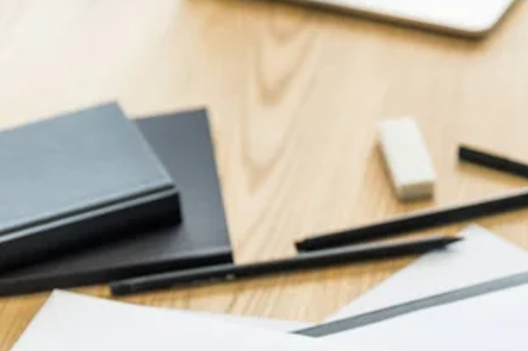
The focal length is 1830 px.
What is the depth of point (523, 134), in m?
0.967
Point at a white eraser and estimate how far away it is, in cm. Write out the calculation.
Position in the image: (406, 160)
Endpoints: (394, 121), (420, 197)
Span in the image = sqrt((420 - 394)**2 + (197 - 121)**2) = 80 px
Physical span ~ 4.1 cm
Distance from the camera = focal length * physical span / span in the image = 1830 * 4.1 / 80 = 93.8 cm
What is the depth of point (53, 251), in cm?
90.5
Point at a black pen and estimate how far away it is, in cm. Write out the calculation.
Position in the image: (280, 267)
Endpoints: (111, 290), (457, 239)
Span in the image = sqrt((457 - 111)**2 + (290 - 239)**2) = 350 px
Physical span ~ 17.2 cm
Distance from the camera = focal length * physical span / span in the image = 1830 * 17.2 / 350 = 89.9 cm
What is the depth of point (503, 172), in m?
0.947
